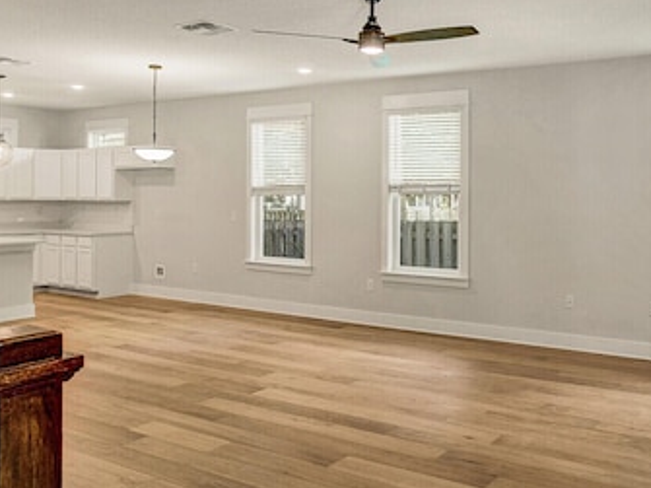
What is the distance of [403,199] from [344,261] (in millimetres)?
1012

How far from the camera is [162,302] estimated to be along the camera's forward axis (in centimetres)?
919

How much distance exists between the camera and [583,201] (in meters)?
5.91

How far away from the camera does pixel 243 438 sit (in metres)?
4.03

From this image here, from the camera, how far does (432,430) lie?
4031 mm

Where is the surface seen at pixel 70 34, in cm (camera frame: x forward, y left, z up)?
(571, 198, 167)

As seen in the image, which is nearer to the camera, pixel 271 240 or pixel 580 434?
pixel 580 434

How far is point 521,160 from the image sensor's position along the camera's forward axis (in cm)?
628

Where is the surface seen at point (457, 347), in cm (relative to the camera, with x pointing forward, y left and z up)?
(628, -124, -96)

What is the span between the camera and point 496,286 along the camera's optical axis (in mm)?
6513

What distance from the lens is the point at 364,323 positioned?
749 cm

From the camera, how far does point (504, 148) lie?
21.0 feet

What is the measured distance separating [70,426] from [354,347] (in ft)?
8.77

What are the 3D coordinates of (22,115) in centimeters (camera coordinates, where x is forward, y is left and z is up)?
(1046, 425, 185)

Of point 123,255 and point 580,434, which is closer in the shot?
point 580,434

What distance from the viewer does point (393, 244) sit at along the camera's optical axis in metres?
7.35

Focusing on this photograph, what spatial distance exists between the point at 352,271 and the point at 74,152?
4.78 meters

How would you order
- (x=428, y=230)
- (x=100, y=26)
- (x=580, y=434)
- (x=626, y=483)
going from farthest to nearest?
(x=428, y=230) → (x=100, y=26) → (x=580, y=434) → (x=626, y=483)

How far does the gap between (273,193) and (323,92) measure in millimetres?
1412

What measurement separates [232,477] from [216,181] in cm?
586

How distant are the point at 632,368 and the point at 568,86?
2.58 meters

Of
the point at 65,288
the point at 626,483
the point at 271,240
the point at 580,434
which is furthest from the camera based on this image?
the point at 65,288

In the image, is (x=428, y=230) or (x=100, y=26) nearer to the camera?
(x=100, y=26)
